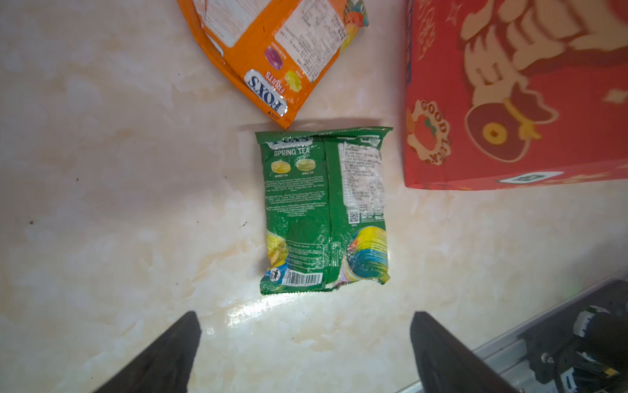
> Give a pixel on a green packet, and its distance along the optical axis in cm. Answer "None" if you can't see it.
(325, 208), 20.1 centimetres
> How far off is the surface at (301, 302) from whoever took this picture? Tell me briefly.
23.7 centimetres.
